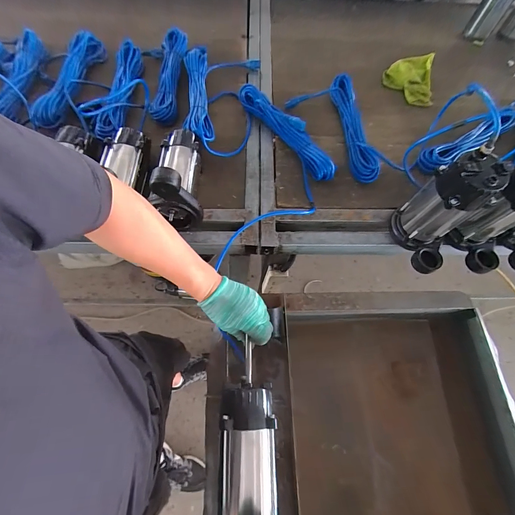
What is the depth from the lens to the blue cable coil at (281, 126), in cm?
78.1
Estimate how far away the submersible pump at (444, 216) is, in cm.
58.1
